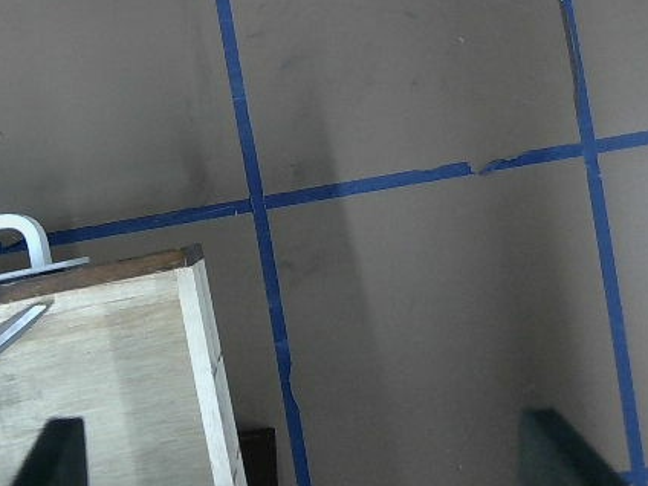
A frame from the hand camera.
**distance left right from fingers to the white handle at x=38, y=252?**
Left 12 cm

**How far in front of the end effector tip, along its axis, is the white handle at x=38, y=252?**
21 cm

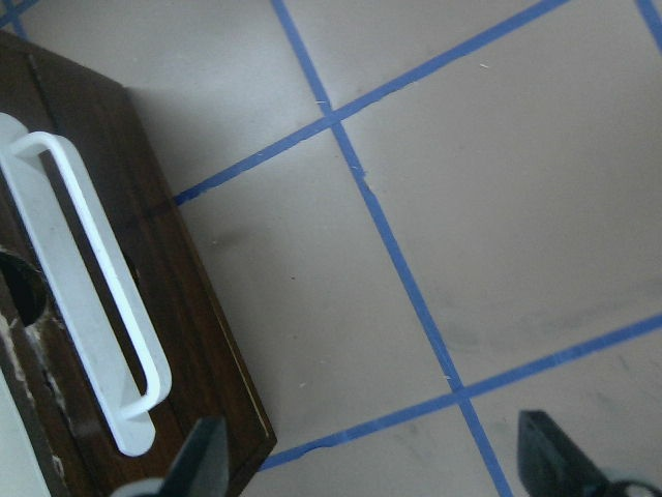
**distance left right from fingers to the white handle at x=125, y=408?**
Left 13 cm

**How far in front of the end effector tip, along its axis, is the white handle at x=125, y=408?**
10 cm

